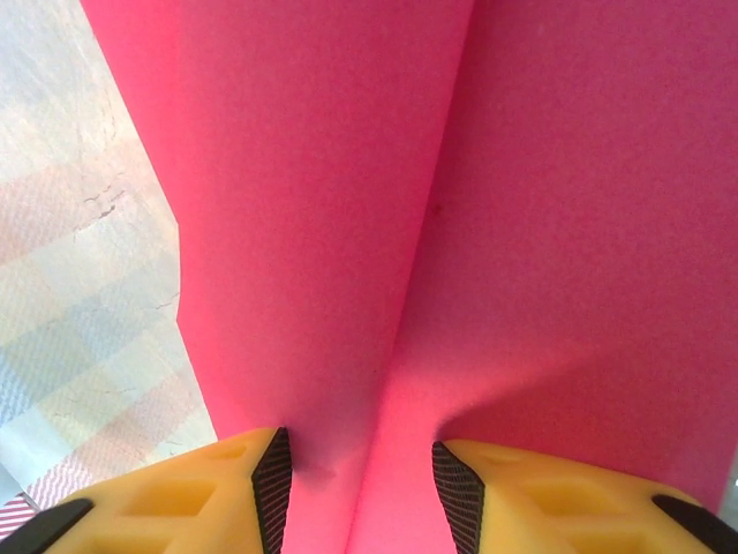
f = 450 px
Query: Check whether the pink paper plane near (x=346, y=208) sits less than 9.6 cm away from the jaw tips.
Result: Yes
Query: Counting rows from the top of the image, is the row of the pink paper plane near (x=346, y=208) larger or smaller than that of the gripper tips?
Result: Smaller
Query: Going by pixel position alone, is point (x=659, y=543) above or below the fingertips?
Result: Below
